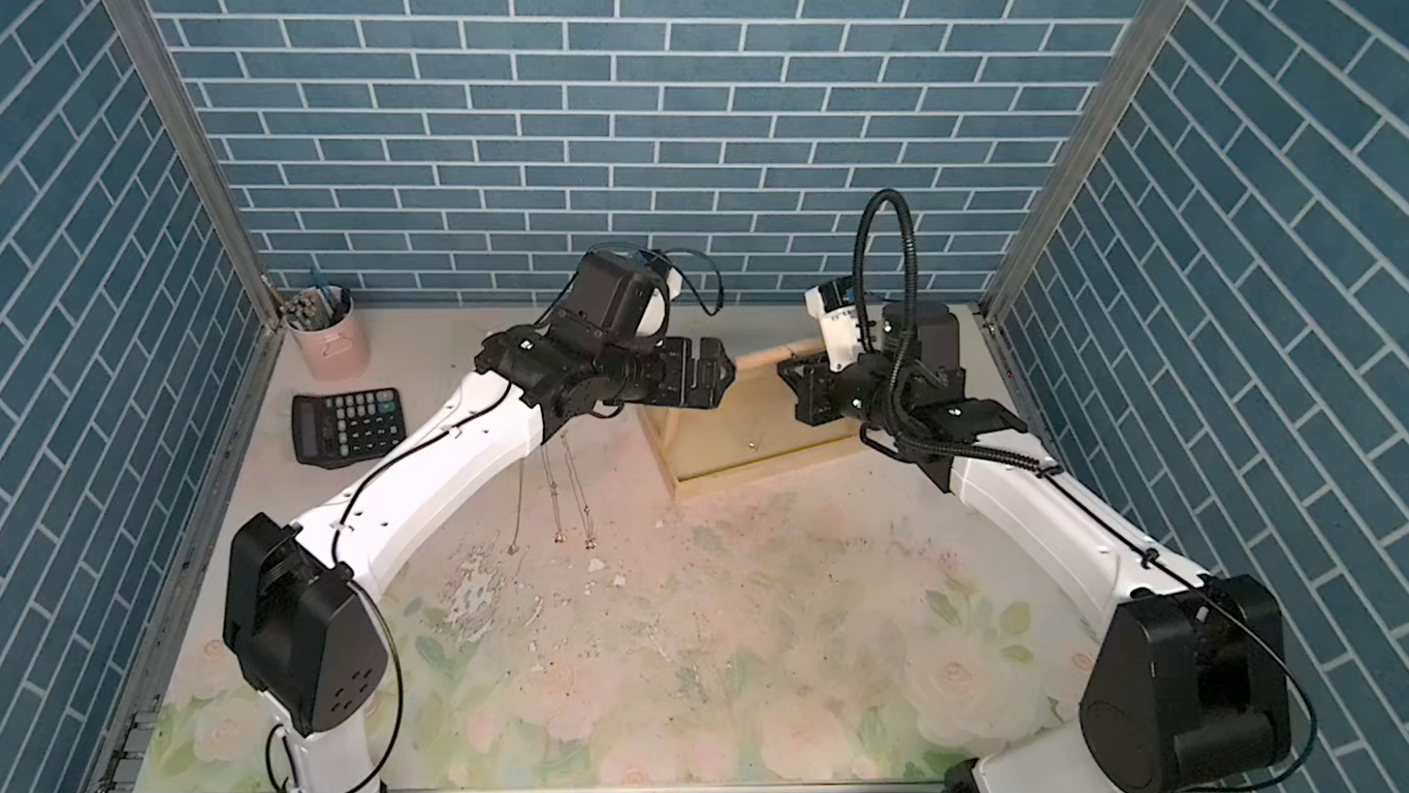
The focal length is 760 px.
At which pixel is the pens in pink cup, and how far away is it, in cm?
(311, 309), 98.9 cm
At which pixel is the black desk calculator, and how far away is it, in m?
(329, 429), 1.050 m
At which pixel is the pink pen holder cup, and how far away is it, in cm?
(341, 352), 107.7 cm
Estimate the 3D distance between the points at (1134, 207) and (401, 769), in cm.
109.3
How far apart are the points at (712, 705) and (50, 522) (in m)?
0.718
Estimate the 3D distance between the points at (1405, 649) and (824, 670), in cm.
49.2
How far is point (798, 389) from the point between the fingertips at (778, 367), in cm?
4.7
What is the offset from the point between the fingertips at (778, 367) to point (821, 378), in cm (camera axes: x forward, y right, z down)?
-10.4, 1.9, 1.3
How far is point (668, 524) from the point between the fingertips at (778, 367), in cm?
26.2
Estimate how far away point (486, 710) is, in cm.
84.3
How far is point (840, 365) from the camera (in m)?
0.780
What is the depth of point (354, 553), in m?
0.464
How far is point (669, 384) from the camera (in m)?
0.704
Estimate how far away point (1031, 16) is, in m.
0.909
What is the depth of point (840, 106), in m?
0.997
